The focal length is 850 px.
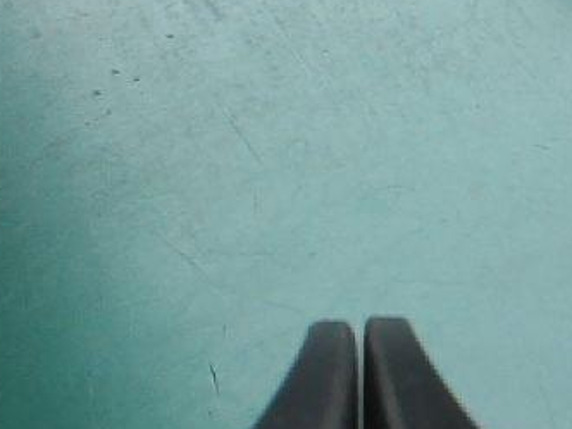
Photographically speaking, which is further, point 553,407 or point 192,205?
point 192,205

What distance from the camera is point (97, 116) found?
356 mm

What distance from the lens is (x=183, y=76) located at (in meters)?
0.367

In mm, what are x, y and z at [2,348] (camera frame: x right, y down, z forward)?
(-93, 44, 296)

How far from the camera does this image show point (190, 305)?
0.300m

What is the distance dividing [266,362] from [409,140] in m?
0.109

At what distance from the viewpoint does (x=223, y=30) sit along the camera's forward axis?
0.383 m

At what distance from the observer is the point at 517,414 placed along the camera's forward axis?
268mm

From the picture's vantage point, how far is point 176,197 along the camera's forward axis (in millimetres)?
328

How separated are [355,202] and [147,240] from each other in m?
0.078

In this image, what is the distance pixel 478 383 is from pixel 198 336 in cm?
9.4

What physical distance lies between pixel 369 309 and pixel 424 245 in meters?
0.033

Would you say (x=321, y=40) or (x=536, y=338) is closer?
(x=536, y=338)

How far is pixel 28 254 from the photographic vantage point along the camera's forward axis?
1.042ft

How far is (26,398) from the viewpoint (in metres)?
0.285

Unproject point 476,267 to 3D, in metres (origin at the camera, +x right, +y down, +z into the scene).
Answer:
(0.068, 0.019, 0.300)

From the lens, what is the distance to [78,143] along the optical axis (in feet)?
1.140

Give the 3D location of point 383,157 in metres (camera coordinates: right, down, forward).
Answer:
(0.038, -0.022, 0.333)

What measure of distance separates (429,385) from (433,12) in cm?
31.0

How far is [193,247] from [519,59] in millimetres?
162

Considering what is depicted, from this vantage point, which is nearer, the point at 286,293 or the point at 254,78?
the point at 286,293
